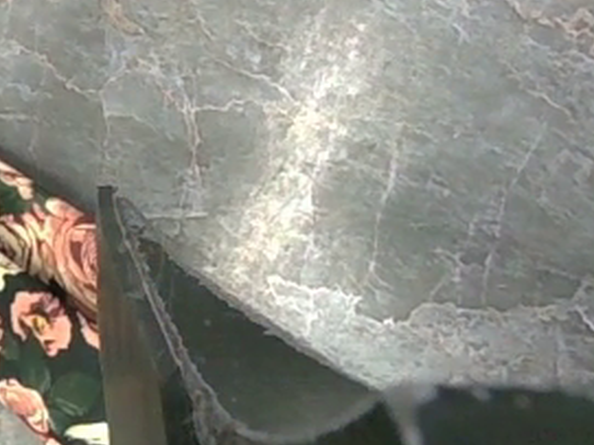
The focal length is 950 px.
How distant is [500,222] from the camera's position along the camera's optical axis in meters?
0.20

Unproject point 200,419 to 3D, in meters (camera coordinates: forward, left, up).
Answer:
(0.070, 0.007, -0.014)

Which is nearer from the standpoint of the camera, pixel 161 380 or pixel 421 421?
pixel 421 421

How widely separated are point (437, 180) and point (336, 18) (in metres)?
0.04

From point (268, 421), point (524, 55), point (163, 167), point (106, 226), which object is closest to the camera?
point (268, 421)

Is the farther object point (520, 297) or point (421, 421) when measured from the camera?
point (520, 297)

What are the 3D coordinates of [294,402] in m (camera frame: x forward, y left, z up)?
(0.076, 0.001, -0.014)

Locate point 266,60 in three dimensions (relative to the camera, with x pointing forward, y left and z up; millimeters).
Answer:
(213, 7, 36)

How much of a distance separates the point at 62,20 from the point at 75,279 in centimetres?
6.5

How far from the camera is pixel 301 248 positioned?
0.21 metres

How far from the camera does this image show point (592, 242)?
195 mm

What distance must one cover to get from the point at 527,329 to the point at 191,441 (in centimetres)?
14.2

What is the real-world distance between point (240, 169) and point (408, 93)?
0.132 feet

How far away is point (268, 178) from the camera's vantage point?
0.21 metres

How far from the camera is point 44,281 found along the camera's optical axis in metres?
0.23

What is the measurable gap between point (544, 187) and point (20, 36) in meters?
0.13

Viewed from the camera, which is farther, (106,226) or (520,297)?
(520,297)

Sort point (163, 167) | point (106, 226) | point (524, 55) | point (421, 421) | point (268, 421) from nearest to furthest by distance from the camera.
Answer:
point (421, 421), point (268, 421), point (106, 226), point (524, 55), point (163, 167)

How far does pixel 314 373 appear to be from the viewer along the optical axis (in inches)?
3.35

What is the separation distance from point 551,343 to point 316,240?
0.05 metres

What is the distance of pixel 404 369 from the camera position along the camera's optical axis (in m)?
0.21

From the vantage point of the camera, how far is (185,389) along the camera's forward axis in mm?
78

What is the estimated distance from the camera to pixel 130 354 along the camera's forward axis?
0.342 feet
